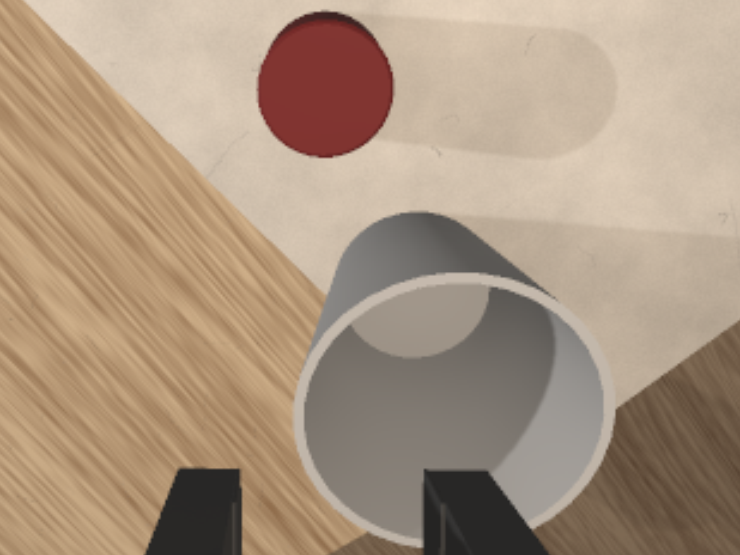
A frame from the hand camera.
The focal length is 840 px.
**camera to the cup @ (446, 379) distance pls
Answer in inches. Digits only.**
12.5

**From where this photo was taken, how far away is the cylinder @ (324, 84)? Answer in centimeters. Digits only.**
25.6

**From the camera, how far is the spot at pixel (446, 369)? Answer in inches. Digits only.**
12.7

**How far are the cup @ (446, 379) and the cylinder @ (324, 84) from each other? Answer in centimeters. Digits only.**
12.3

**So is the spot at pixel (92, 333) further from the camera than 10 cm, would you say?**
yes

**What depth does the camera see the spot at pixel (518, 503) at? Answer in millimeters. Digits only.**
257

